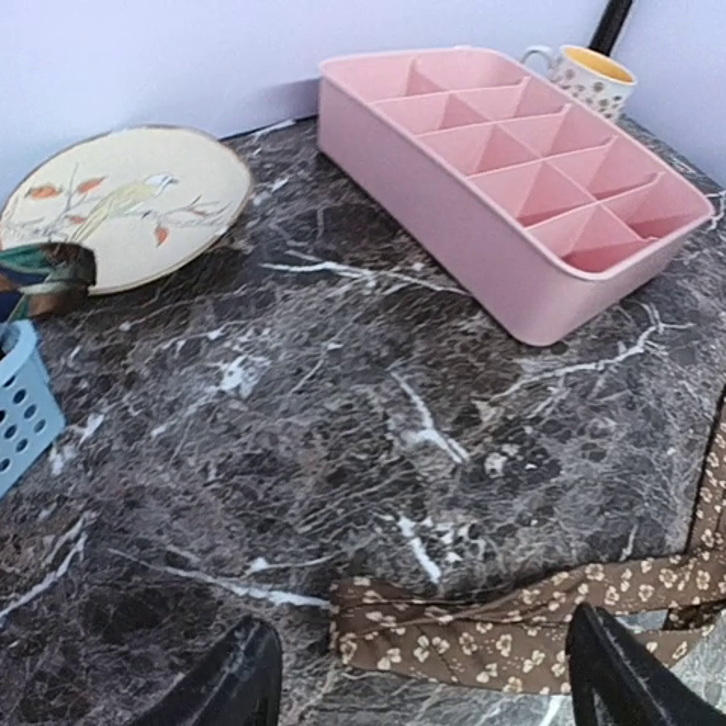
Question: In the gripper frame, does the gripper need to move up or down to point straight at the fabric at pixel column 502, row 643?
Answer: down

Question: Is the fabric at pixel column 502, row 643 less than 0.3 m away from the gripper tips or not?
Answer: yes

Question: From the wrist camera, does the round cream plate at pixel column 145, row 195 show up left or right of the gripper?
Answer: left

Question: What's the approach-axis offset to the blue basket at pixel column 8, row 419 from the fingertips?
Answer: 10.4 cm

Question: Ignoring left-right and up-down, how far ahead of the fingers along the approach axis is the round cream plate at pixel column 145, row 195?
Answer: 31.1 cm

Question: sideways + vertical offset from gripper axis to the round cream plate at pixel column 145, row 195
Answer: 21.2 cm to the left, 6.4 cm up

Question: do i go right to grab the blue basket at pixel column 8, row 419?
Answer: no

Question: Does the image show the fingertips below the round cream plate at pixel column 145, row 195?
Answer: yes

